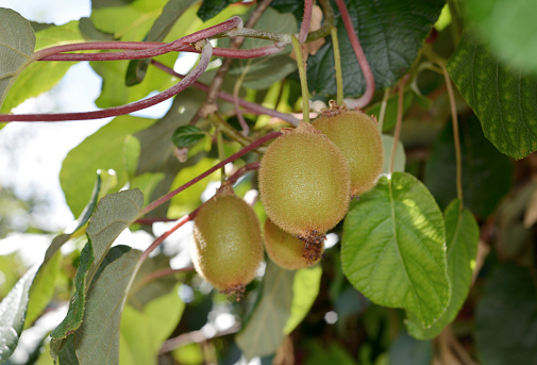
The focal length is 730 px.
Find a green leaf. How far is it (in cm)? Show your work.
Position in the image: (398, 248)
Opposite edges: (381, 178), (424, 326)
Apparent span = √((424 − 381)² + (326 − 178)²) = 154 px
Actual span ≈ 9.5 cm
Depth = focal length × actual span ÷ apparent span = 730 × 9.5 ÷ 154 = 45.0 cm
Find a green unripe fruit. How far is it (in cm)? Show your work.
Position in the image: (304, 183)
Opposite edges: (300, 123), (312, 239)
Apparent span = √((312 − 300)² + (239 − 123)²) = 117 px
Actual span ≈ 6.1 cm
Depth = focal length × actual span ÷ apparent span = 730 × 6.1 ÷ 117 = 38.1 cm
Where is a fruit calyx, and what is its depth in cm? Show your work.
Position in the image: (313, 246)
Opposite edges: (311, 264), (315, 230)
Apparent span = √((315 − 311)² + (264 − 230)²) = 34 px
Actual span ≈ 2.0 cm
Depth = focal length × actual span ÷ apparent span = 730 × 2.0 ÷ 34 = 42.9 cm
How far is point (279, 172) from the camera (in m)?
0.382
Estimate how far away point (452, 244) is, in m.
0.500
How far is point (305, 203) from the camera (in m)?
0.376
